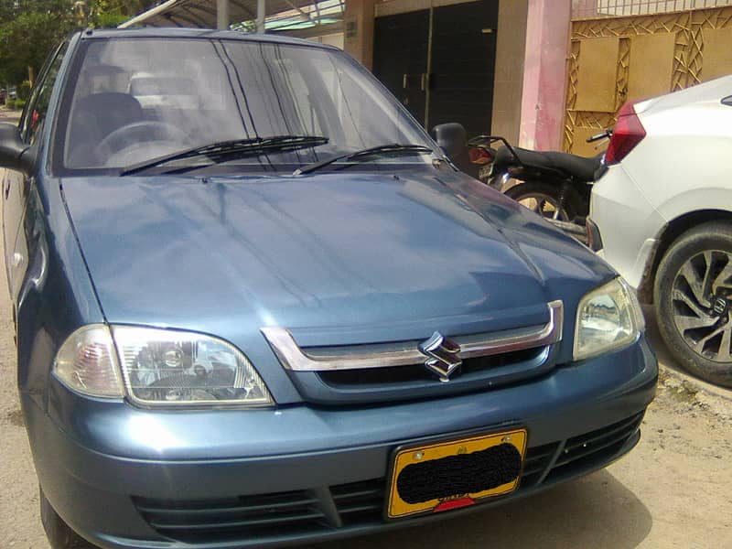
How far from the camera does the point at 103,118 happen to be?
9.87 ft

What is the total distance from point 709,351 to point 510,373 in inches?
77.7

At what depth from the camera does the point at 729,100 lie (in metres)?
3.77

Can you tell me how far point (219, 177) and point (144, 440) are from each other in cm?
122

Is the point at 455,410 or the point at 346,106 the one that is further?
the point at 346,106

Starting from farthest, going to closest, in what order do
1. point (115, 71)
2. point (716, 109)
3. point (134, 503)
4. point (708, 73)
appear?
point (708, 73)
point (716, 109)
point (115, 71)
point (134, 503)

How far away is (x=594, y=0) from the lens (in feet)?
25.1

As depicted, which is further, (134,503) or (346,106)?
(346,106)

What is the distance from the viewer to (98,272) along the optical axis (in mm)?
2105

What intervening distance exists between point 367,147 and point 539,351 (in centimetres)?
136

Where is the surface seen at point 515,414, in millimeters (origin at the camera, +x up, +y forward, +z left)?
(-366, 2092, -390)

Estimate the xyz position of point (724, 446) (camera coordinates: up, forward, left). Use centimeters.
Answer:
(-70, 329, -147)

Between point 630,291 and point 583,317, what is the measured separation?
40cm

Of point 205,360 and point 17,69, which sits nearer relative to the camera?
point 205,360

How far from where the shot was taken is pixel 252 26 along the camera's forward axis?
15.8m

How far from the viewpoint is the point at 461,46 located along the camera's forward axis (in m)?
10.8

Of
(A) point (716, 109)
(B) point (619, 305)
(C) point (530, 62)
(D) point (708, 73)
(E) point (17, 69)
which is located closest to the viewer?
(B) point (619, 305)

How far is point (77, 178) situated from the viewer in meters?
2.73

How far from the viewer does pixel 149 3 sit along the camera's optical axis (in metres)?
40.3

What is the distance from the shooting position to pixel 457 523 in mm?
2639

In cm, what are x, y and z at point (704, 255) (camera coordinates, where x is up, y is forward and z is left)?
(9, 369, -156)

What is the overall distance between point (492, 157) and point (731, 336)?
9.10 ft

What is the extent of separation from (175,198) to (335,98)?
1.11 m
